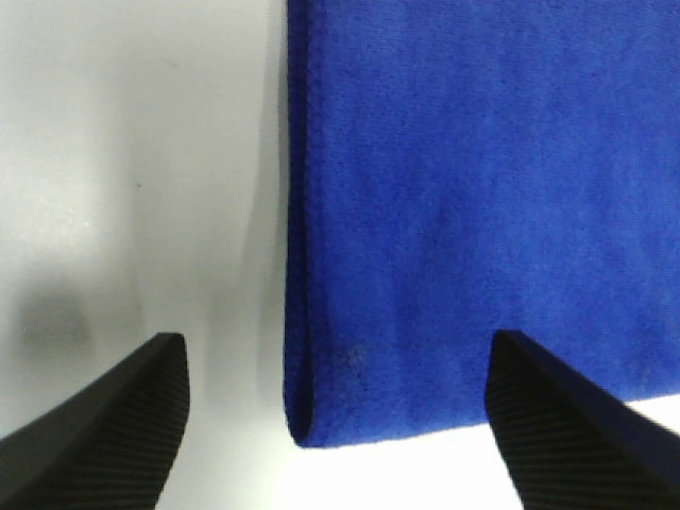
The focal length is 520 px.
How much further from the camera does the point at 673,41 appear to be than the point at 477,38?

2.7 centimetres

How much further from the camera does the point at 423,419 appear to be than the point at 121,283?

2.6 centimetres

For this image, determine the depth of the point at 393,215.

15.4 centimetres

